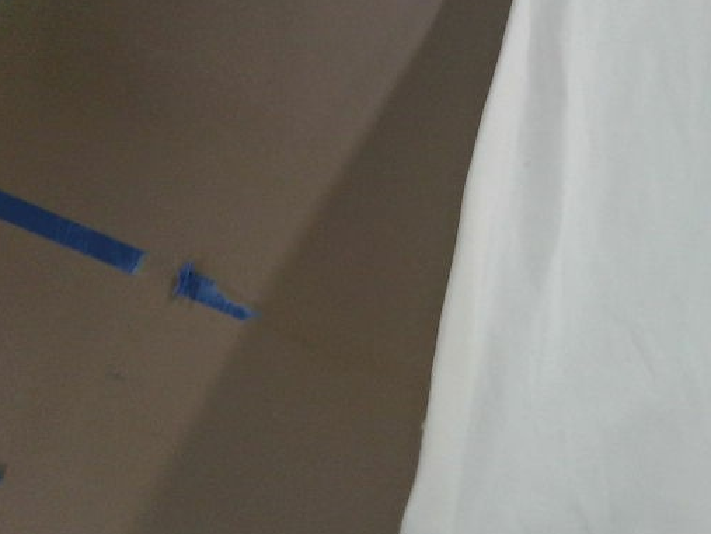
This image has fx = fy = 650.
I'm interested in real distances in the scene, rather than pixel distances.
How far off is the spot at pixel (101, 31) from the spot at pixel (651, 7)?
23.5 cm
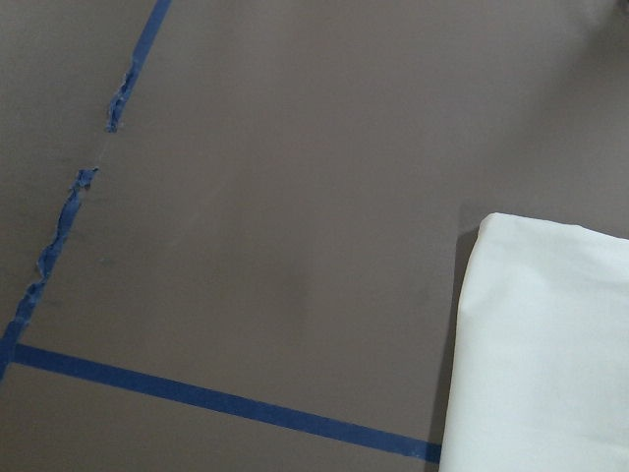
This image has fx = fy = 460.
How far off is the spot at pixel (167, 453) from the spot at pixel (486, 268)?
21.9 cm
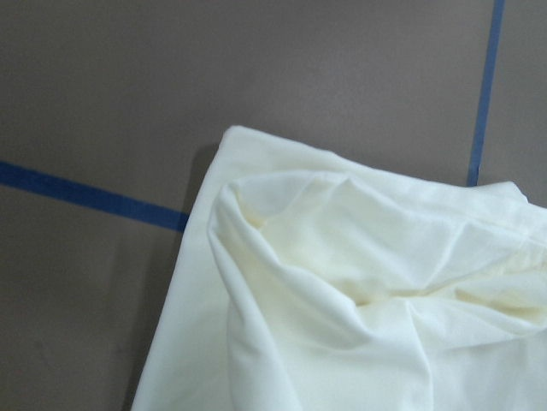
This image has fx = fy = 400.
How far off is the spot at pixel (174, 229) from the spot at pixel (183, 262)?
1.7 cm
